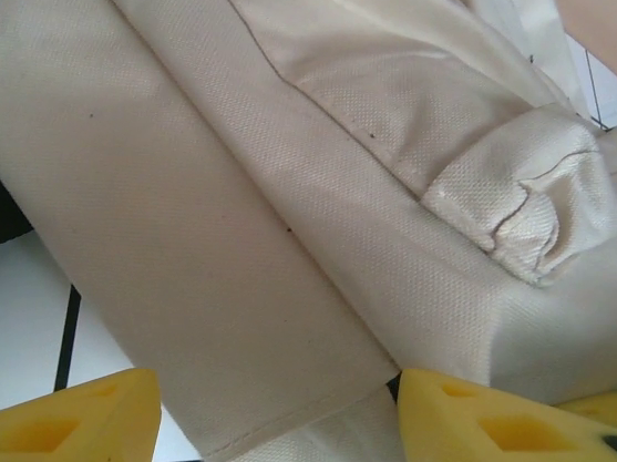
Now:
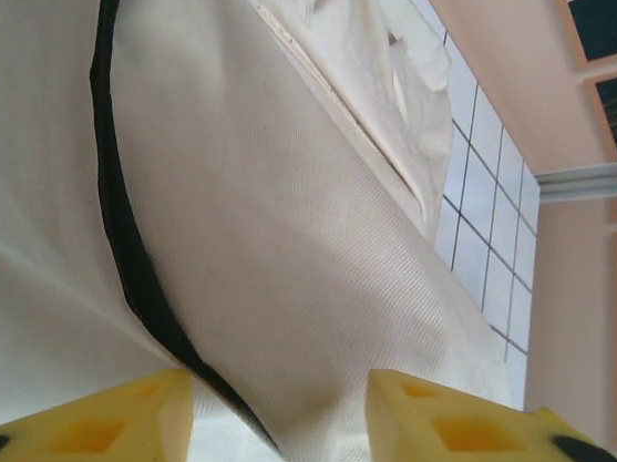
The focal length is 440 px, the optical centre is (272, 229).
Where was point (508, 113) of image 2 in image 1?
[588, 32]
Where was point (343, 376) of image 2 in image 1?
moved
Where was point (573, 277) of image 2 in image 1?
out of view
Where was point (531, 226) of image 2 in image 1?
out of view
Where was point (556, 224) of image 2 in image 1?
out of view
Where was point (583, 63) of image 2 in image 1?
out of view
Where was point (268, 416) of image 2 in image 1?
moved
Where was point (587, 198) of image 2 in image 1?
out of view
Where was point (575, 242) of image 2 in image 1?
out of view
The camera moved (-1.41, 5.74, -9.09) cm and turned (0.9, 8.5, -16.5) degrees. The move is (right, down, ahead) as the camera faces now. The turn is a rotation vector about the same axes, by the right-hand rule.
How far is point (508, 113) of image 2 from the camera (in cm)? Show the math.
In image 1: (588, 32)
Lens distortion: small
With the camera's turn undone = (588, 32) rotated by (-0.9, -8.5, 16.5) degrees = (534, 137)
Parallax in x = 534 - 508 = 26 px
Pixels from centre = 534 - 272 = 262 px
Depth = (focal length · move right - pixels from centre · move ahead) / parallax = (440 · (-1.41) - 262 · (-9.09)) / 26 = (-620.4 - (-2381.58)) / 26 = 1761.18 / 26 = 67.7 cm
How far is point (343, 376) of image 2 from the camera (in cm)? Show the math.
In image 1: it moved, so can't triangulate
Depth ≈ 9.7 cm
